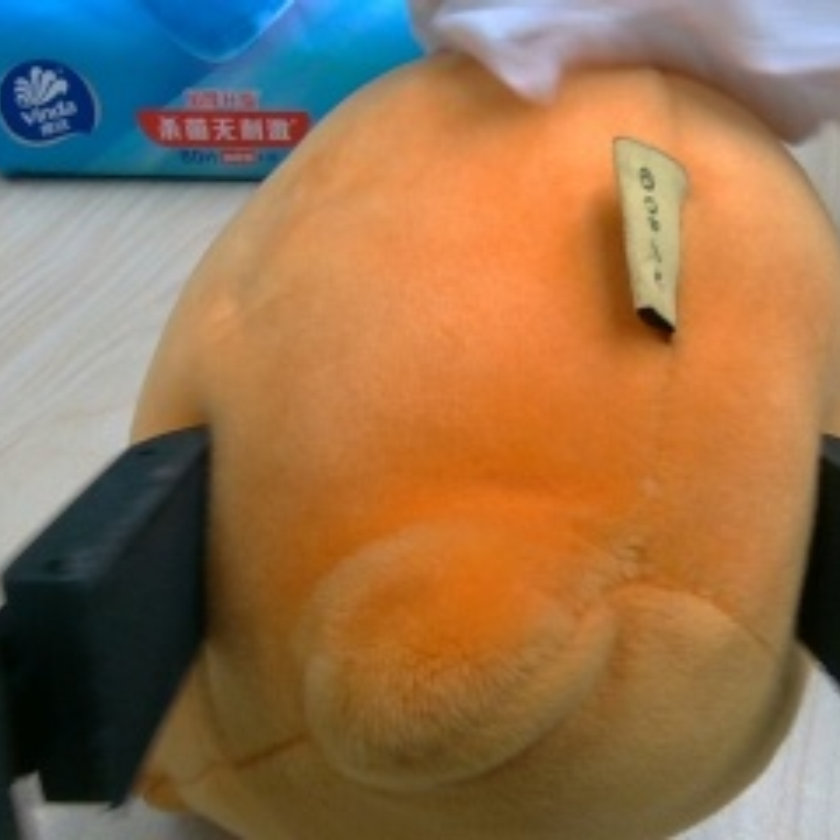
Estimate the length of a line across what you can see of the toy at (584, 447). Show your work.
Actual size ≈ 6.5 cm
Opposite edges: (215, 447), (817, 447)
Apparent size = 817 − 215 = 602 px
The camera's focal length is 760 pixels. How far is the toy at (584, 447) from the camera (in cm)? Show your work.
Depth = focal length × actual size / apparent size = 760 × 6.5 / 602 = 8.2 cm
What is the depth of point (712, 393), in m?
0.076
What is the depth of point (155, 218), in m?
0.277
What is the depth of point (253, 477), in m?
0.082
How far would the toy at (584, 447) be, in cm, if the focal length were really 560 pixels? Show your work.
Depth = focal length × actual size / apparent size = 560 × 6.5 / 602 = 6.0 cm
